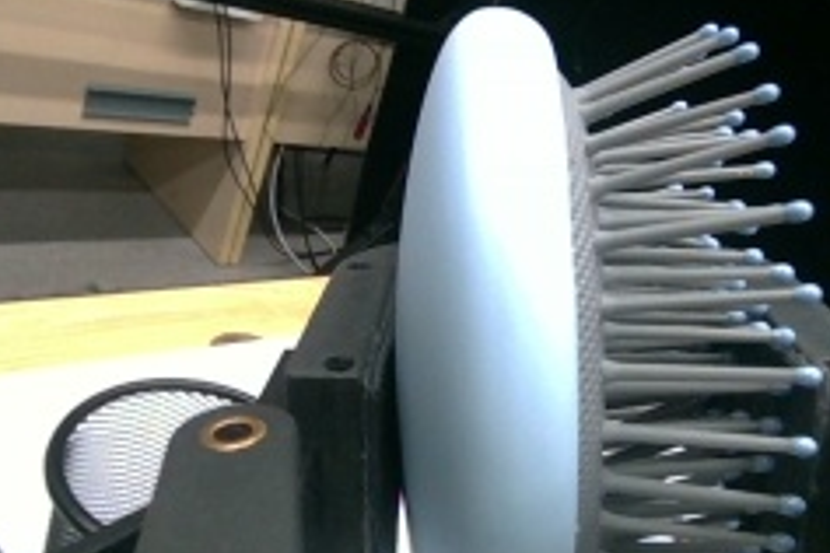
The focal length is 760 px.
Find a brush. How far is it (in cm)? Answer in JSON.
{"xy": [590, 358], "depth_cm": 7.7}
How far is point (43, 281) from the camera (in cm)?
151.4
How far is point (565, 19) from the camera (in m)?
1.53
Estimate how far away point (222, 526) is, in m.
0.06
